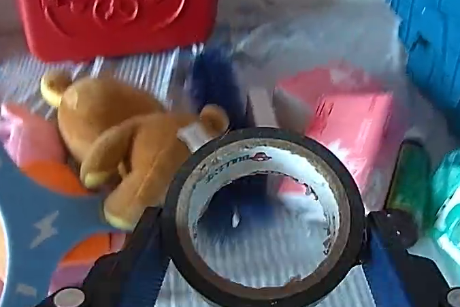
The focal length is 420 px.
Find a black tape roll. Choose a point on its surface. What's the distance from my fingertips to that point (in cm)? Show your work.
Where the fingertips would meet: pixel (260, 219), depth ≈ 13.1 cm
Black tape roll: pixel (245, 152), depth ≈ 12.1 cm
Forward = object depth − fingertip depth = 12.1 − 13.1 = -1.0 cm
Right of the fingertips ≈ -0.4 cm
Down from the fingertips ≈ -2.3 cm
Distance = √(forward² + right² + down²) = √((-1.0)² + (-0.4)² + (-2.3)²) = 2.5 cm
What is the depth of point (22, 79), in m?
0.542
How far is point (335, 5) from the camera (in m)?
0.769
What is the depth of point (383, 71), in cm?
59.8
